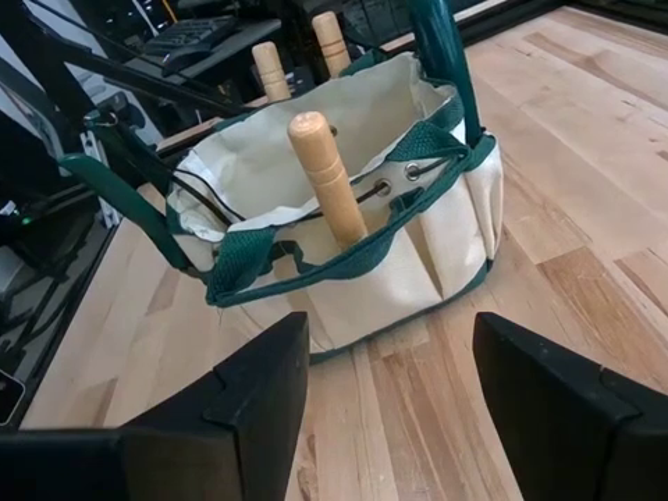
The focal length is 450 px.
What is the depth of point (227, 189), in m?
0.32
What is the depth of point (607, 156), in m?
0.38
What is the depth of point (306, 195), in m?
0.35
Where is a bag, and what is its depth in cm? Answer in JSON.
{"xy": [253, 241], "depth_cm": 23.1}
